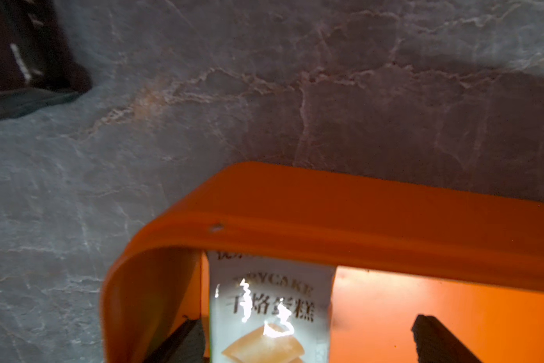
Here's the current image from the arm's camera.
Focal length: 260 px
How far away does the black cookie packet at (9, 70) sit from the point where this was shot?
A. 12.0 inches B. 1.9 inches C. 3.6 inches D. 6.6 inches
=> C.
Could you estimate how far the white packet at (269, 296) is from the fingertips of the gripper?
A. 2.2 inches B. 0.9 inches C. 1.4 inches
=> B.
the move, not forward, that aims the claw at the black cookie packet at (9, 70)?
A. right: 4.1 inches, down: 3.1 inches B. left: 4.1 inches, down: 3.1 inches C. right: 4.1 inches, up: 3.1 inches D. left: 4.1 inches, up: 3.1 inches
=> D.
